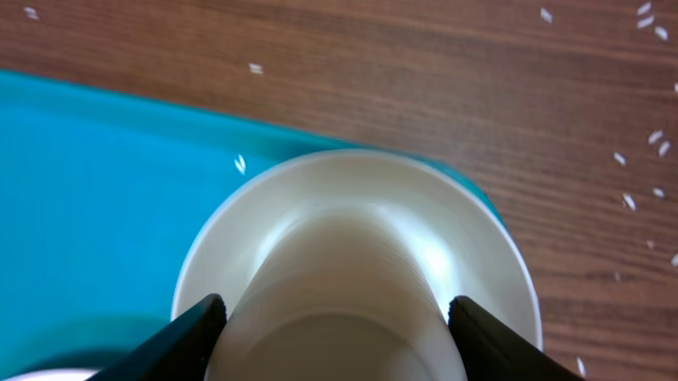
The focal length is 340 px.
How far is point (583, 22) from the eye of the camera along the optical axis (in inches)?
6.26

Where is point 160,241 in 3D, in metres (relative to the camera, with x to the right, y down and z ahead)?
(-0.085, 0.025, 0.165)

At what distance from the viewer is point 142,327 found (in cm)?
16.3

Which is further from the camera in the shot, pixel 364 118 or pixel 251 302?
pixel 364 118

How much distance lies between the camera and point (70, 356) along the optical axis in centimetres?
16.5

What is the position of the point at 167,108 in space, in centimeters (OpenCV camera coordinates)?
(-7.7, -3.7, 15.6)

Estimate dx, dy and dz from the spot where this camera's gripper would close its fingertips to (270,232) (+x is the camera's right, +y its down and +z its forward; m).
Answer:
(-0.025, -0.018, 0.038)

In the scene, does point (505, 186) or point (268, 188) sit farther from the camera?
point (505, 186)

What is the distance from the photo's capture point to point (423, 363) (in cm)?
6.8

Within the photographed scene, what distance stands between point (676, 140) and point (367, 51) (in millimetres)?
145

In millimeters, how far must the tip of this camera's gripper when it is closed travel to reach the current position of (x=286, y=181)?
50

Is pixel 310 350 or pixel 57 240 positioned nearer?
pixel 310 350

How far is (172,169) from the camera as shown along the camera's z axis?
16.7cm

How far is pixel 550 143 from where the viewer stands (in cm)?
15.7

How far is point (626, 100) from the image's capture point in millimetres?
155

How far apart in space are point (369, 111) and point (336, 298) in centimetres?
11.1

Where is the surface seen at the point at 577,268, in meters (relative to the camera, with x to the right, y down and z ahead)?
(0.108, 0.035, 0.152)

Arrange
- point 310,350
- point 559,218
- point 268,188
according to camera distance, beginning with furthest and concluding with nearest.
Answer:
point 559,218
point 268,188
point 310,350

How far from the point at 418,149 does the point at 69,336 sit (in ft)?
0.628

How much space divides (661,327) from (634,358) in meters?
0.018

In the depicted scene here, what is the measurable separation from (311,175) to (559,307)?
4.95 inches

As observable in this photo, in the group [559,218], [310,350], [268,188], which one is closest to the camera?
[310,350]

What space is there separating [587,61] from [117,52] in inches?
9.11

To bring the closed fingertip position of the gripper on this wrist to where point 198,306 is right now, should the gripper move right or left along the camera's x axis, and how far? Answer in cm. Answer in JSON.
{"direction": "left", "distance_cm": 3.4}

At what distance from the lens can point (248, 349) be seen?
0.070 metres

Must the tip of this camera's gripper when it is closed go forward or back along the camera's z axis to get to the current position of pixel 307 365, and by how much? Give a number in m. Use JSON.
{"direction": "back", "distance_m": 0.029}

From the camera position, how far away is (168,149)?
16.7 cm
